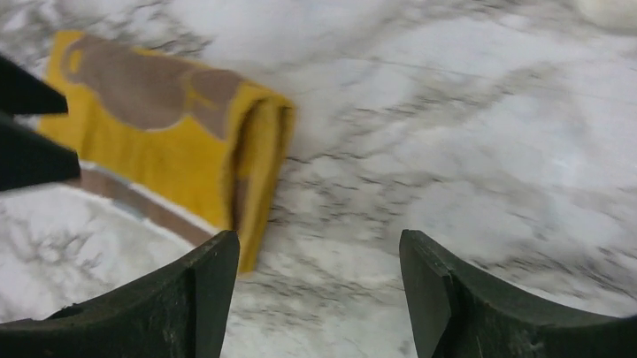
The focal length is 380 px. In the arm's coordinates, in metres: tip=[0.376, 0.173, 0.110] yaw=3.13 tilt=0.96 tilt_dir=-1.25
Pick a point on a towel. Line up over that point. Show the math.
Towel: at (176, 130)
Going straight down, the gripper lands at: (391, 220)
Error right in the image ≈ -0.159 m
Error up in the image ≈ 0.065 m
Image right, in the arm's axes = (cos(yaw), sin(yaw)) = (cos(3.13), sin(3.13)) = (-1.000, 0.012)
Image up, in the arm's axes = (-sin(yaw), cos(yaw)) = (-0.012, -1.000)
Move = error right · image right + error up · image up = -0.159 · (-1.000, 0.012) + 0.065 · (-0.012, -1.000) = (0.158, -0.067) m
Goal = tip + move = (0.376, 0.173) + (0.158, -0.067) = (0.534, 0.106) m
Length of the move = √(0.158² + (-0.067)²) = 0.172 m
Lined up before the move (within 0.02 m)? 0.172 ≥ 0.02, so no
